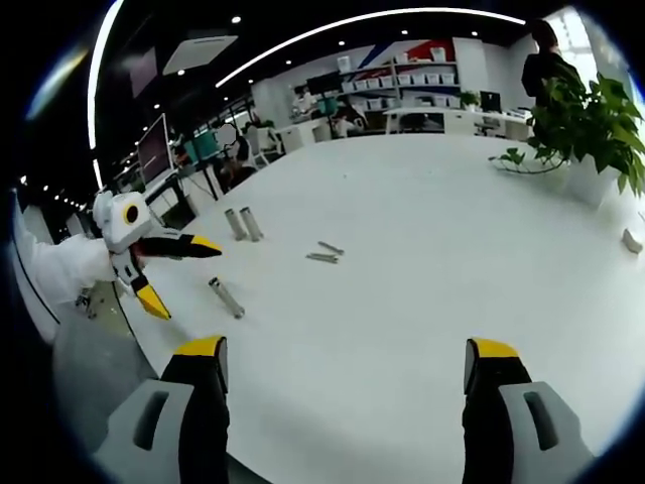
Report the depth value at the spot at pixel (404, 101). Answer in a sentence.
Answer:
The camera is 4.14 m from the spot at pixel (404, 101).
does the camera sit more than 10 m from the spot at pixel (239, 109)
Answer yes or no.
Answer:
no
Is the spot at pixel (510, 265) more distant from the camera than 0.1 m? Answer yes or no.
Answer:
yes
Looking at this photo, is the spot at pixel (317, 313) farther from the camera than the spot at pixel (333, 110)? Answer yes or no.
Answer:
no
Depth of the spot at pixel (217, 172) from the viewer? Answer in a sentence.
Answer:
I'd estimate 2.09 m.
